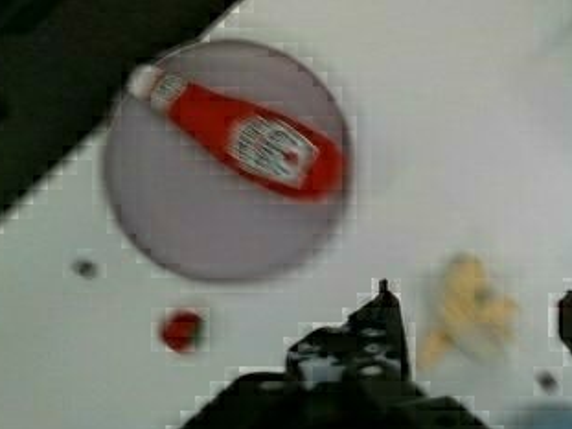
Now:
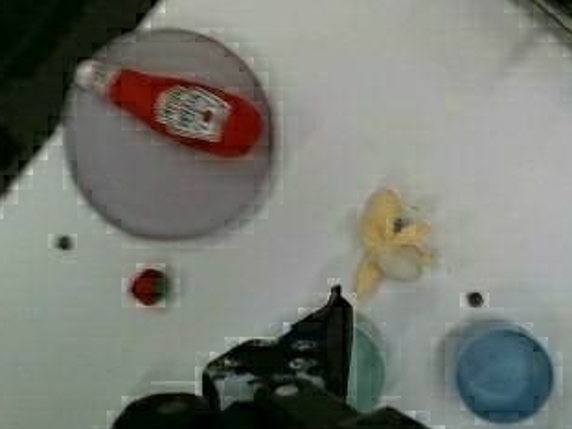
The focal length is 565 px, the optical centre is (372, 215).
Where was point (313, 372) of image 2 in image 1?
on the gripper
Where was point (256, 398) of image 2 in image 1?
on the gripper
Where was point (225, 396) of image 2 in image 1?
on the gripper
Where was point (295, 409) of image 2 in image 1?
on the gripper
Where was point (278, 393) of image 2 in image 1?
on the gripper
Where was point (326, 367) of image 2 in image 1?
on the gripper
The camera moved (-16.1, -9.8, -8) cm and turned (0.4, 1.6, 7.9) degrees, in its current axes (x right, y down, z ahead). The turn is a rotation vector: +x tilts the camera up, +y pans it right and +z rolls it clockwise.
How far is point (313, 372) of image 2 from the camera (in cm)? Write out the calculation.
Same point in image 1: it moves with the camera, so can't triangulate
Estimated depth ≈ 11.2 cm
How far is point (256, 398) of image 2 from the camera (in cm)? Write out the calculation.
Same point in image 1: it moves with the camera, so can't triangulate
Estimated depth ≈ 10.4 cm
